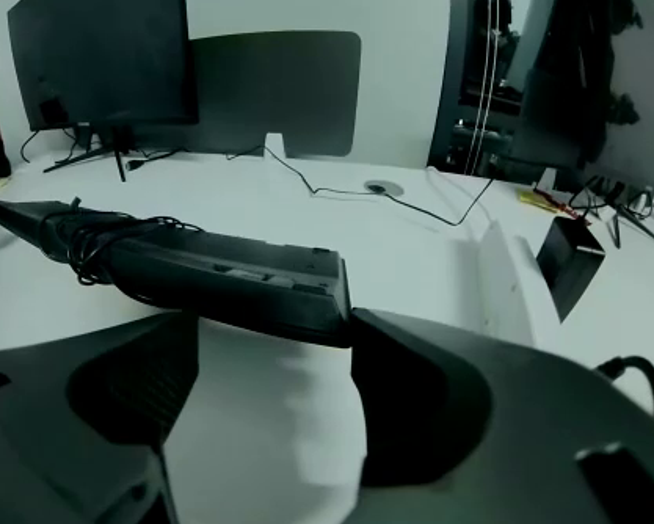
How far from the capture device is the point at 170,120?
29.8 cm

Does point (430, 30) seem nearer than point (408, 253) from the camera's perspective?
No

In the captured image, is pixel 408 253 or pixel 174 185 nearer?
pixel 408 253

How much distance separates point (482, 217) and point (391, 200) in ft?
0.485

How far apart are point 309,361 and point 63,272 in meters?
0.265

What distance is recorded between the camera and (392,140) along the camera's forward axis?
624mm

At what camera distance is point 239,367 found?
156mm

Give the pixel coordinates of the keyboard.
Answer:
(240, 275)

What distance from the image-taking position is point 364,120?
584 millimetres

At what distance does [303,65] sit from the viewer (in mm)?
330

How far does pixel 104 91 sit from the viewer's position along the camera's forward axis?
0.804 feet

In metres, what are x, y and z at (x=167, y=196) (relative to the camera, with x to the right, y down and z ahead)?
(-0.243, -0.091, 0.300)

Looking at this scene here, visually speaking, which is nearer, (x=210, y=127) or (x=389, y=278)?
(x=389, y=278)

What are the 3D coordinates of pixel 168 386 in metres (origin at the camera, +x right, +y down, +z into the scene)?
(-0.051, 0.046, 0.069)

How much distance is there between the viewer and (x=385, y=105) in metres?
0.559

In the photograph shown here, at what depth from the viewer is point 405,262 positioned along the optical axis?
257 mm

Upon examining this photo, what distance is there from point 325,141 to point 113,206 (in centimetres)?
40.0

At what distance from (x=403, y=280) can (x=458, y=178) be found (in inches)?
14.50
